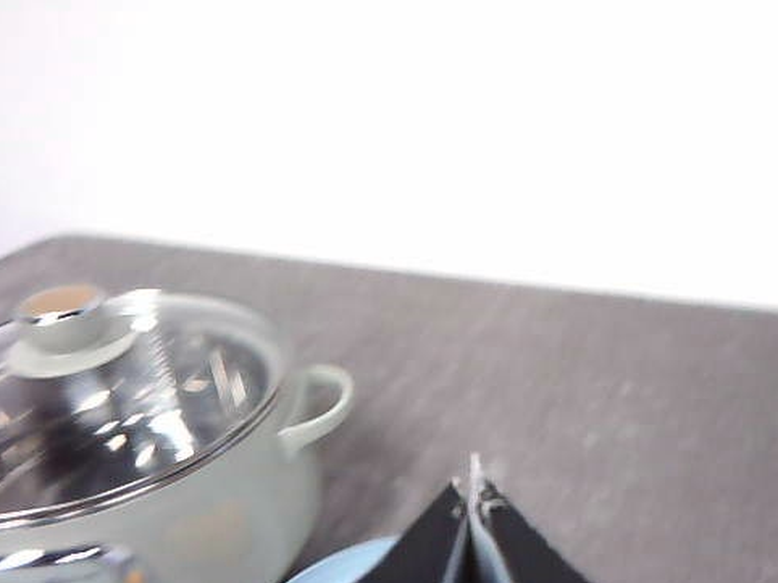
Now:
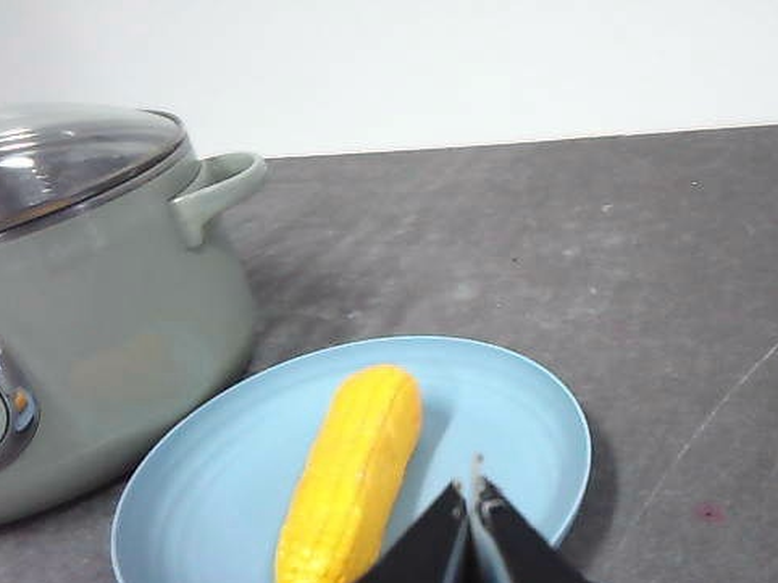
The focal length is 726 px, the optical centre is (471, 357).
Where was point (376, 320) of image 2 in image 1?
[419, 491]
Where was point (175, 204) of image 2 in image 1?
[281, 435]
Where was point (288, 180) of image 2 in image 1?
[344, 294]
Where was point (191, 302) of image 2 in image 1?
[280, 508]
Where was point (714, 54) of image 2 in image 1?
[738, 246]
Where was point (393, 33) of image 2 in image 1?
[454, 180]
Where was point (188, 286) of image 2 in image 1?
[279, 496]
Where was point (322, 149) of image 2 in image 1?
[376, 262]
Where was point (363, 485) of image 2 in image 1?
out of view
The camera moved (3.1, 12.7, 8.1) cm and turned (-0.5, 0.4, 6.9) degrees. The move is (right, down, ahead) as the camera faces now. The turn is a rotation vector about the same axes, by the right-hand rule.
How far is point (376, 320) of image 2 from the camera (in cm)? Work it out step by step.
Same point in image 1: (419, 491)
Lens distortion: small
Corrected for the turn = (419, 491) rotated by (0.5, -0.4, -6.9) degrees = (430, 490)
Shift in y = 490 - 320 = 170 px
Pixels from centre = 490 - 357 = 133 px
Depth = (focal length · move down - pixels from centre · move ahead) / shift = (726 · 12.7 - 133 · 8.1) / 170 = (9220.2 - 1077.3) / 170 = 8142.9 / 170 = 47.9 cm
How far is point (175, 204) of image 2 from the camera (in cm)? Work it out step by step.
Same point in image 1: (281, 435)
Lens distortion: small
Corrected for the turn = (281, 435) rotated by (0.5, -0.4, -6.9) degrees = (286, 451)
Shift in y = 451 - 204 = 247 px
Pixels from centre = 451 - 357 = 94 px
Depth = (focal length · move down - pixels from centre · move ahead) / shift = (726 · 12.7 - 94 · 8.1) / 247 = (9220.2 - 761.4) / 247 = 8458.8 / 247 = 34.2 cm
